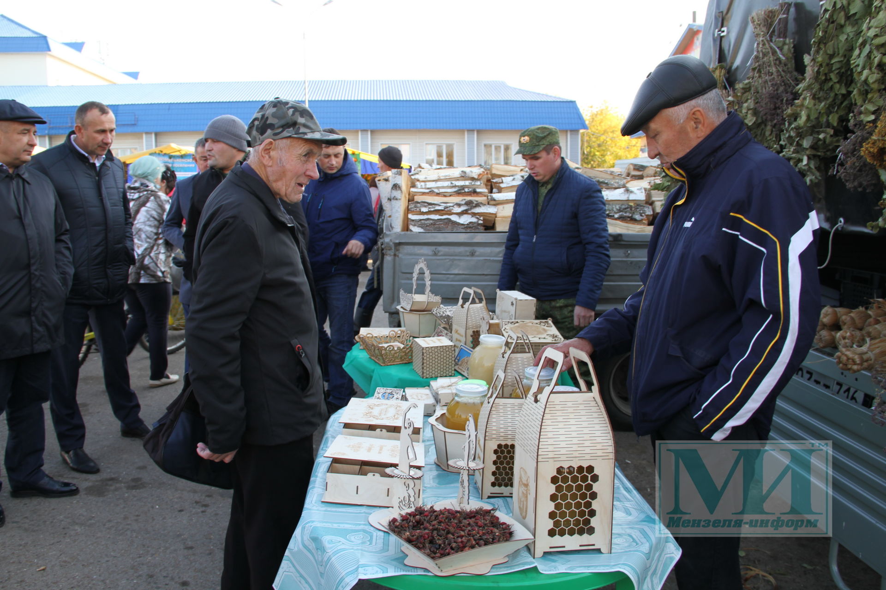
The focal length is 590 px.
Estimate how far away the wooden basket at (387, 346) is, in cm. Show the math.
Opposite edges: (355, 339), (412, 339)
Real span ≈ 29.6 cm
Span in pixels = 412 − 355 = 57 px
Depth = focal length × real span ÷ span in pixels = 590 × 29.6 ÷ 57 = 306.4 cm
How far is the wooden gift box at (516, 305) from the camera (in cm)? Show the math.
Opposite edges: (495, 305), (535, 305)
Real span ≈ 21.9 cm
Span in pixels = 535 − 495 = 40 px
Depth = focal length × real span ÷ span in pixels = 590 × 21.9 ÷ 40 = 323.0 cm
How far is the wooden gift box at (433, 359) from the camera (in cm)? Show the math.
Opposite edges: (412, 356), (455, 356)
Real span ≈ 20.2 cm
Span in pixels = 455 − 412 = 43 px
Depth = focal length × real span ÷ span in pixels = 590 × 20.2 ÷ 43 = 277.2 cm
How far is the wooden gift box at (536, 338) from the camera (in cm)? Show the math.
Opposite edges: (506, 338), (563, 337)
Real span ≈ 27.3 cm
Span in pixels = √((563 − 506)² + (338 − 337)²) = 57 px
Depth = focal length × real span ÷ span in pixels = 590 × 27.3 ÷ 57 = 282.6 cm
